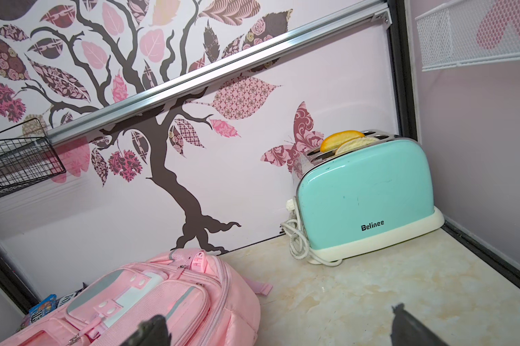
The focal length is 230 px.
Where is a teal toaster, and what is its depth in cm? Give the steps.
Position in the image: (362, 206)
Edge pixels: (344, 153), (372, 250)
Apparent size = sqrt((372 - 344)^2 + (250 - 153)^2) = 101 px
Physical size: about 18.7 cm
Distance = focal length * physical size / apparent size = 230 * 18.7 / 101 = 42.6 cm
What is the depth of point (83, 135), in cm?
58.3
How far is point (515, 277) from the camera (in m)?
0.36
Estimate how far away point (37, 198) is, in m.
0.64
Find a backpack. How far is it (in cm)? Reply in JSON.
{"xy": [186, 286], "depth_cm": 39.2}
